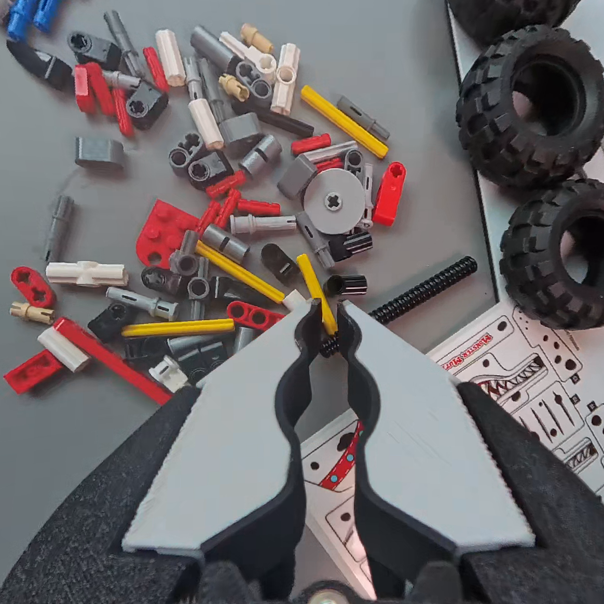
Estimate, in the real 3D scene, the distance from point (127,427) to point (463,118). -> 16.6 centimetres
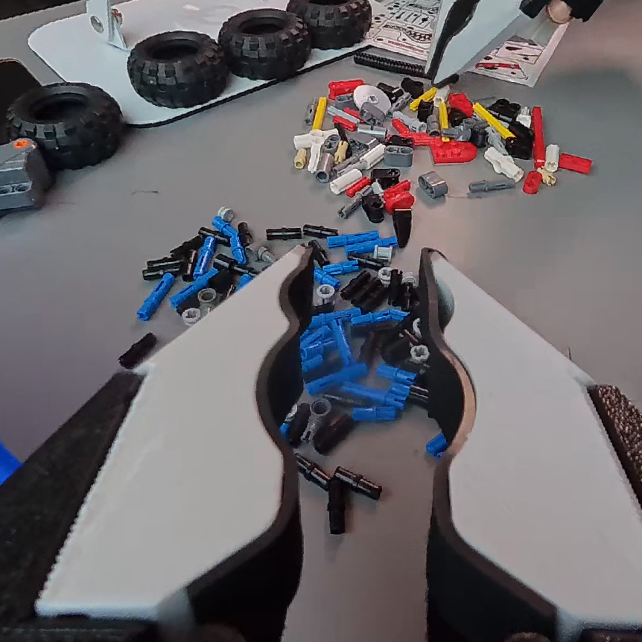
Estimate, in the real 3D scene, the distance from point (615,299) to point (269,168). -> 18.3 centimetres
